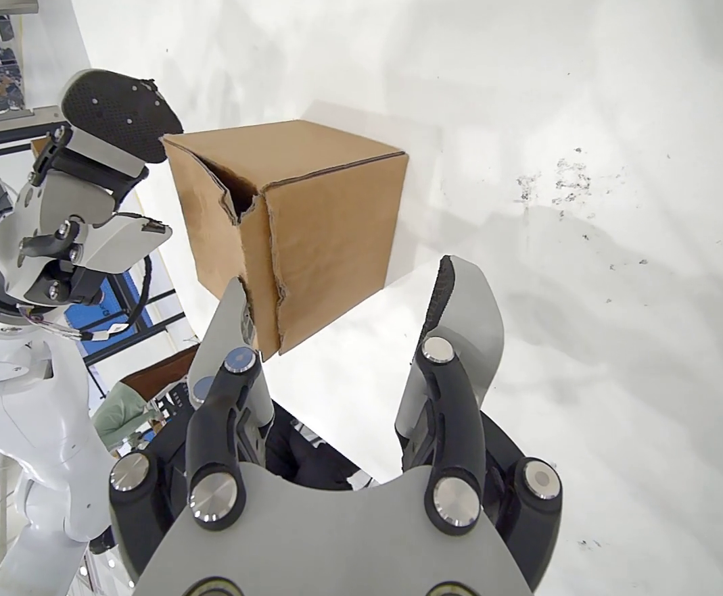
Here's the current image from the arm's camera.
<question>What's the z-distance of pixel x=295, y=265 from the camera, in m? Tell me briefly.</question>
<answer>About 0.123 m from the camera.</answer>
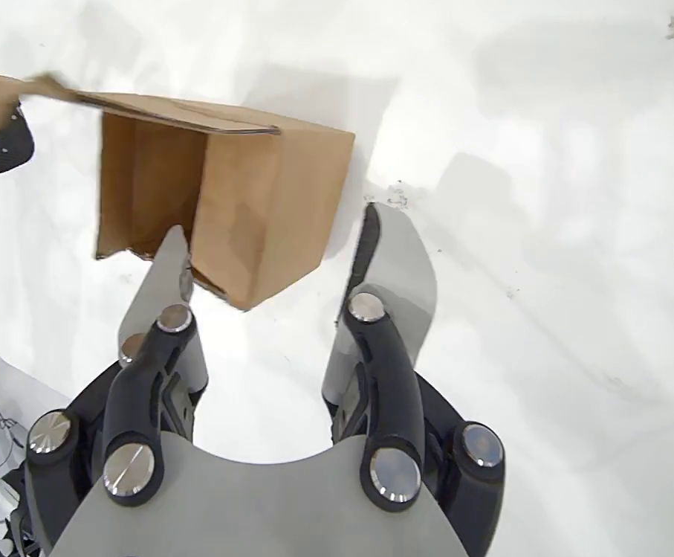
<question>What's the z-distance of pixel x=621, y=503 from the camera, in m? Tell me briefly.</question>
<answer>About 0.224 m from the camera.</answer>
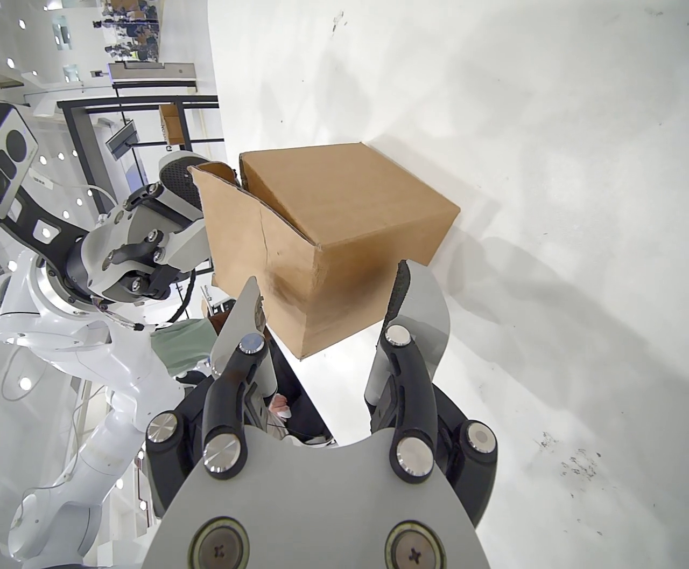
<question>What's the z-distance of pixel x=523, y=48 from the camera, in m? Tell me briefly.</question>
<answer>About 0.079 m from the camera.</answer>
